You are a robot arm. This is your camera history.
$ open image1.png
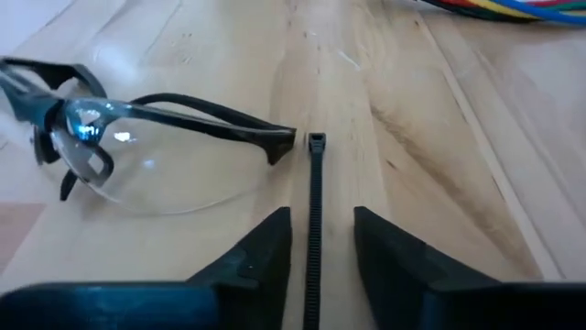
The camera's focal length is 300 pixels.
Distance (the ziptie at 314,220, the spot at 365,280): 1.2 inches
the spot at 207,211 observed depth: 4.8 inches
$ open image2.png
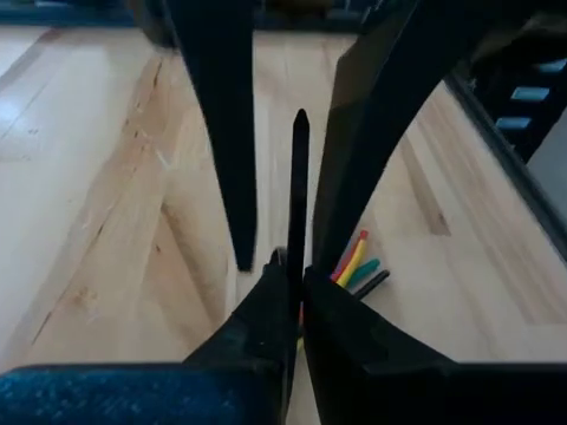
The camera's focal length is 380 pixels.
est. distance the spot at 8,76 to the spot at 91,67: 3.0 inches
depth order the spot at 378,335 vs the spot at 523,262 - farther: the spot at 523,262
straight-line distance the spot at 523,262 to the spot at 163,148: 10.0 inches
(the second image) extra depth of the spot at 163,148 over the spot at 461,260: 2.2 inches
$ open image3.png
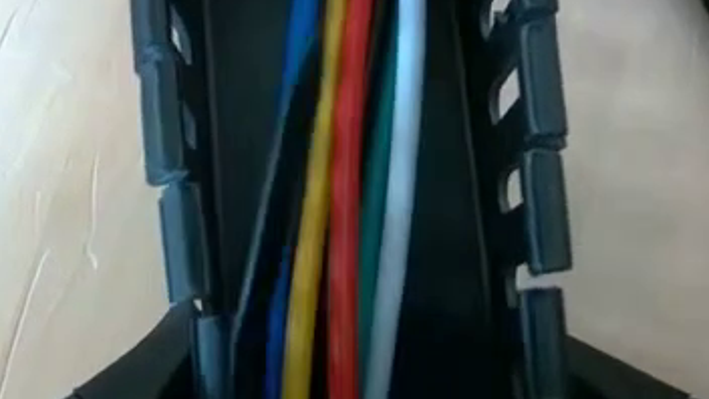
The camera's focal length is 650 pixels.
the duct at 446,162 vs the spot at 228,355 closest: the spot at 228,355
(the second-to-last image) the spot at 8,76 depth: 13.8 inches
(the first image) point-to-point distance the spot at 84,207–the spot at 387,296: 4.8 inches
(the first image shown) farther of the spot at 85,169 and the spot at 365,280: the spot at 85,169
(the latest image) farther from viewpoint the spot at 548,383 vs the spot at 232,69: the spot at 232,69
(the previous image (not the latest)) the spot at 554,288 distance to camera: 8.7 inches
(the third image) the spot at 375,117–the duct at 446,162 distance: 0.7 inches
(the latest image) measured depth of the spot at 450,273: 4.2 inches
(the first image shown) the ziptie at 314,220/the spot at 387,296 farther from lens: the ziptie at 314,220
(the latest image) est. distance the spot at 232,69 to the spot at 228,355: 2.0 inches
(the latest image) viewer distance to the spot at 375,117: 3.8 inches
